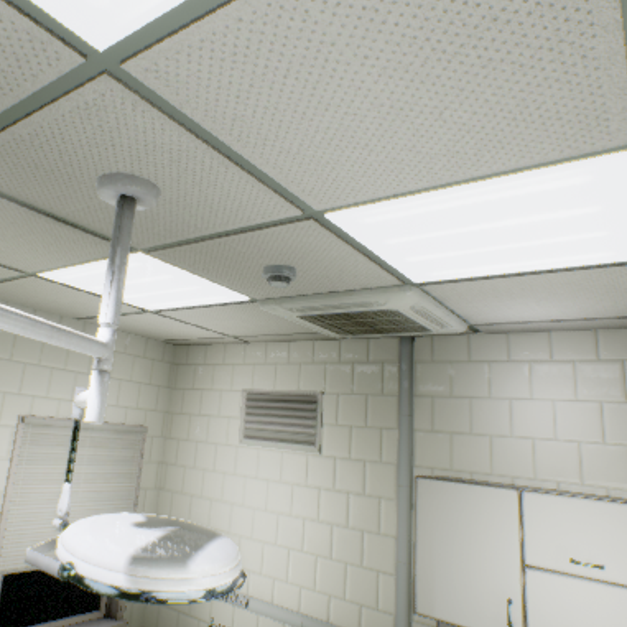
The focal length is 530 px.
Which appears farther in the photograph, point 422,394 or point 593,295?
point 422,394

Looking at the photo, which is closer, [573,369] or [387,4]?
[387,4]

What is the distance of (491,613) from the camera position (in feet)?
10.4

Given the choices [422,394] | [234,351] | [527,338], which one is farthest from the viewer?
[234,351]

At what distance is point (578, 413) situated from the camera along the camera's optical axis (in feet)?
11.7

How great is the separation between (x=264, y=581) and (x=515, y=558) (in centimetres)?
208

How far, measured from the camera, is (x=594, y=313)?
127 inches

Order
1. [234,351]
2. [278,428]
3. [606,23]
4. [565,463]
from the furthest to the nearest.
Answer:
[234,351] → [278,428] → [565,463] → [606,23]

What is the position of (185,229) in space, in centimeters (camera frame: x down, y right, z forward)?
(-36, -56, 221)

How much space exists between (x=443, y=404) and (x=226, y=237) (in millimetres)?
2327

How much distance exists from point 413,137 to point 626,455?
9.03ft

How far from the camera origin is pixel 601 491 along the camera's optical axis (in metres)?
3.42

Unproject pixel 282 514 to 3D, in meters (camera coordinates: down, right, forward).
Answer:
(1.65, -0.29, 4.38)

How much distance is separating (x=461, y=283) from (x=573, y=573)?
1.63 m

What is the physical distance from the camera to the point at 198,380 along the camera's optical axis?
517 centimetres

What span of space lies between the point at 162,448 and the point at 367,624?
244 cm

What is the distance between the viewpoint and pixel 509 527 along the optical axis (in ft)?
10.5

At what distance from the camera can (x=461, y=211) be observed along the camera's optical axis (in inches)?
77.2

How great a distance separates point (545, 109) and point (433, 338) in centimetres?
283

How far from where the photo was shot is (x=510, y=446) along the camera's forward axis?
3699 mm

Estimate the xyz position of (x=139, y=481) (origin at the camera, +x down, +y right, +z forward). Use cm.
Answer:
(160, -168, 485)

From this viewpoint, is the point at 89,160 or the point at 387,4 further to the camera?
the point at 89,160

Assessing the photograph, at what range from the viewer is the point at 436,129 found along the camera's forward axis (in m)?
1.46
